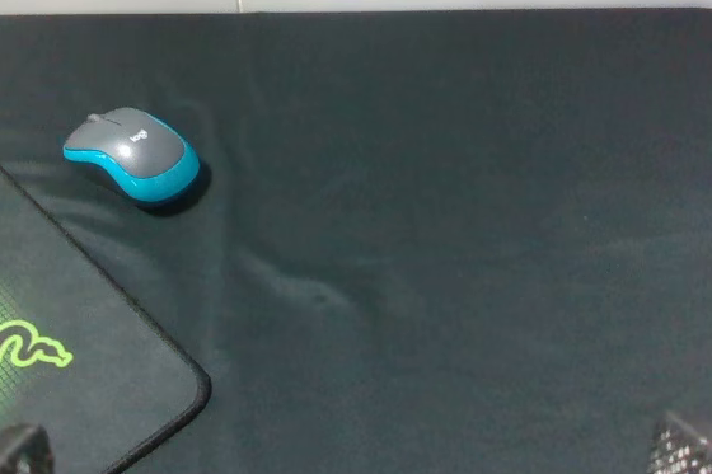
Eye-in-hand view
Longest side of the mouse — how long?
A) 81 millimetres B) 50 millimetres
-> A) 81 millimetres
